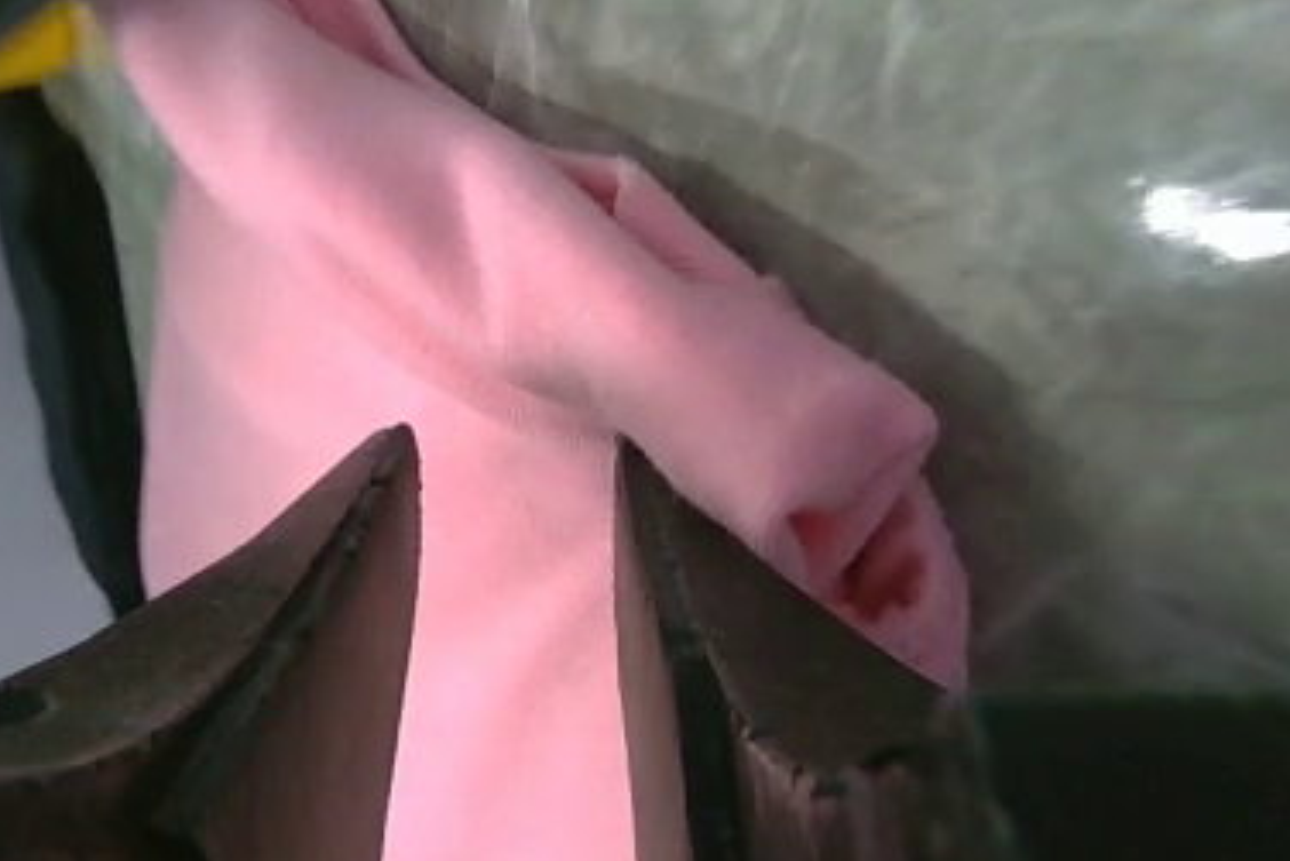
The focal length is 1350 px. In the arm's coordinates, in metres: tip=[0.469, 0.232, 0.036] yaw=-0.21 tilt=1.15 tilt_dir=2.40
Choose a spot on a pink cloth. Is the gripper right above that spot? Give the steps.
Pink cloth: at (379, 262)
Where the gripper would land: (581, 443)
Offset right in the picture ~ -0.036 m
Offset up in the picture ~ 0.012 m
Picture right, in the arm's axes = (cos(yaw), sin(yaw)) = (cos(-0.21), sin(-0.21)) = (0.978, -0.208)
Picture up, in the arm's axes = (-sin(yaw), cos(yaw)) = (0.208, 0.978)
Move = offset right * picture right + offset up * picture up = -0.036 * (0.978, -0.208) + 0.012 * (0.208, 0.978) = (-0.033, 0.019) m
Target = tip + move = (0.469, 0.232) + (-0.033, 0.019) = (0.436, 0.251) m
Distance to move = sqrt((-0.033)**2 + 0.019**2) = 0.038 m
Lined up (within 0.02 m)? 0.038 >= 0.02, so no
